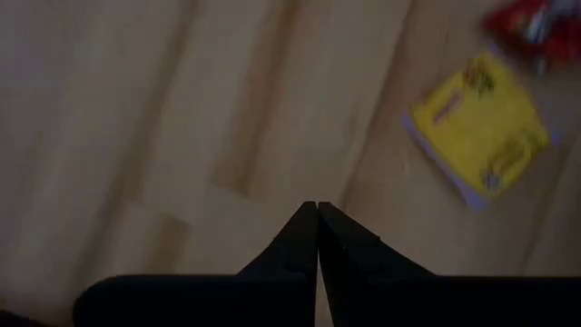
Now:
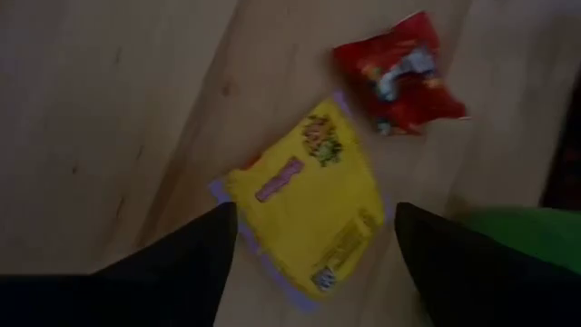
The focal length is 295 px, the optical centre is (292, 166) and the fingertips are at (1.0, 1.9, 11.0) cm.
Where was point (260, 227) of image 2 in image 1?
[436, 141]
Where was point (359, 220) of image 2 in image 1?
[519, 136]
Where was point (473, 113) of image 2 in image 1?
out of view
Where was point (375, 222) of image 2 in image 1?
[537, 140]
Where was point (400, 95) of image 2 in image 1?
[551, 34]
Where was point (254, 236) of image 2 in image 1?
[432, 147]
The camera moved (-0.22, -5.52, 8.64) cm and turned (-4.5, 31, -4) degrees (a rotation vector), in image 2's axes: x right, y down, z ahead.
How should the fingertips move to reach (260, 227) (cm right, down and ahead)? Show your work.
Match in image 1: (436, 141)
Lens distortion: small
Without the rotation = (436, 141) rotated by (4.5, -31, 4) degrees = (269, 124)
Shift in y = 124 - 227 = -103 px
Pixels from centre = 124 - 166 = -42 px
Depth = (focal length * move down - pixels from centre * move ahead) / shift = (295 * (-5.52) - (-42) * 8.64) / (-103) = (-1628.4 - (-362.88)) / (-103) = -1265.52 / (-103) = 12.3 cm
Right of the camera = (x - centre x) * depth / focal length = (260 - 292) * 12.3 / 295 = -1.3 cm
Down from the camera = (y - centre y) * depth / focal length = (227 - 166) * 12.3 / 295 = 2.5 cm
Offset = (right, down, depth) - fingertips = (-1.3, 2.5, 12.3) - (1.0, 1.9, 11.0) = (-2.3, 0.6, 1.3) cm
Would closing now pinch that exact spot? maybe
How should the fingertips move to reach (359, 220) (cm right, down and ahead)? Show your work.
Match in image 1: (519, 136)
Lens distortion: small
Without the rotation = (519, 136) rotated by (4.5, -31, 4) degrees = (329, 128)
Shift in y = 128 - 220 = -92 px
Pixels from centre = 128 - 166 = -38 px
Depth = (focal length * move down - pixels from centre * move ahead) / shift = (295 * (-5.52) - (-38) * 8.64) / (-92) = (-1628.4 - (-328.32)) / (-92) = -1300.08 / (-92) = 14.1 cm
Right of the camera = (x - centre x) * depth / focal length = (359 - 292) * 14.1 / 295 = 3.2 cm
Down from the camera = (y - centre y) * depth / focal length = (220 - 166) * 14.1 / 295 = 2.6 cm
Offset = (right, down, depth) - fingertips = (3.2, 2.6, 14.1) - (1.0, 1.9, 11.0) = (2.2, 0.7, 3.1) cm
Would closing now pinch that exact spot? no
